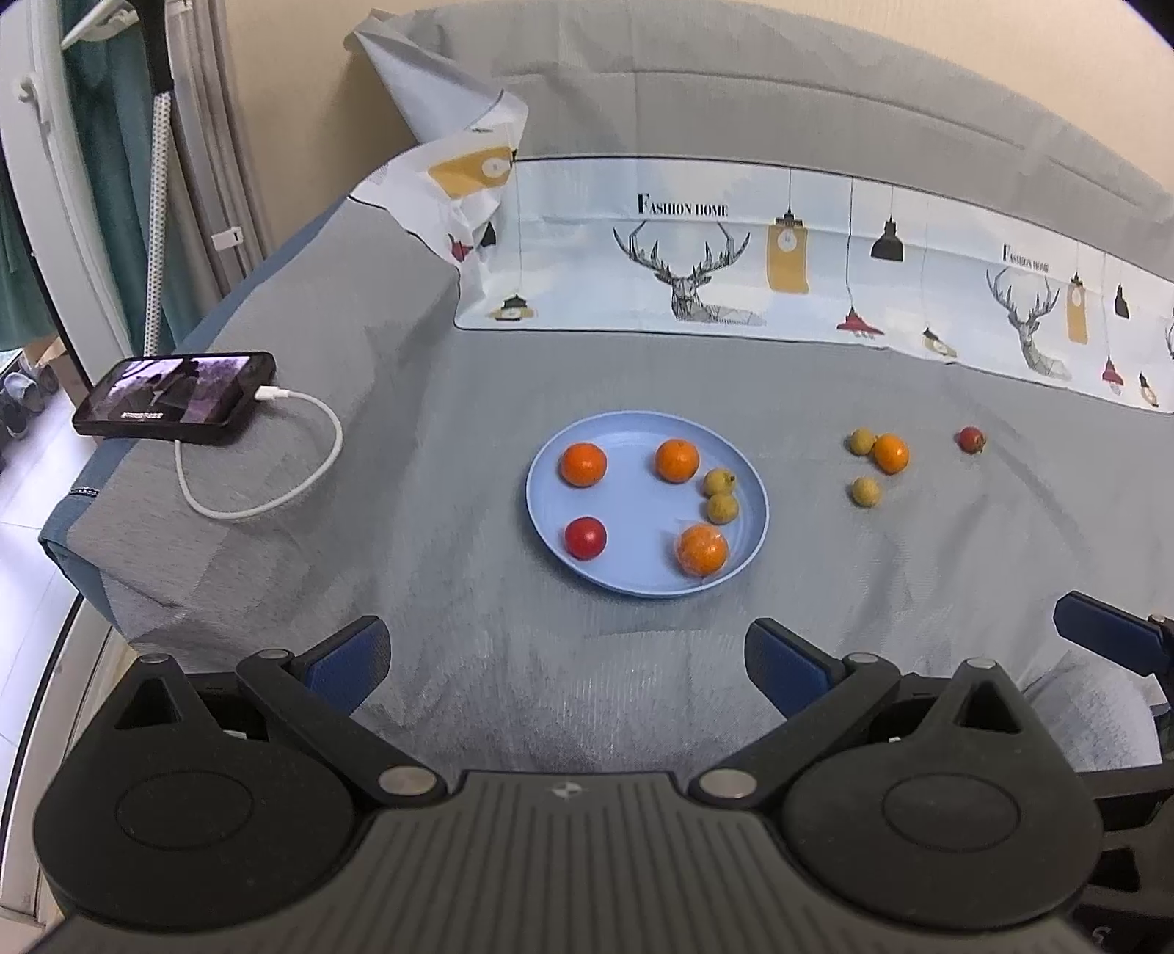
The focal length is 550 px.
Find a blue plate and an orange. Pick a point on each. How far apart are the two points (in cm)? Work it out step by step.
Blue plate: pixel (642, 511), depth ~ 44.8 cm
Orange: pixel (580, 465), depth ~ 45.3 cm
Offset in the image plane ~ 6.4 cm
Depth offset = 45.3 - 44.8 = 0.5 cm
Straight-line distance = sqrt(offset in the image plane**2 + depth offset**2) = sqrt(6.4**2 + 0.5**2) = 6.4 cm
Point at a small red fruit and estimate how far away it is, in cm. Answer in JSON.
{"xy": [585, 538], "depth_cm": 40.5}
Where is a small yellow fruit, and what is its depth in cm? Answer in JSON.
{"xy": [723, 505], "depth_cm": 43.3}
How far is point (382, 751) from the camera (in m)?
0.066
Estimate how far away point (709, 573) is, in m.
0.391
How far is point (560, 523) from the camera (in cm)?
43.2
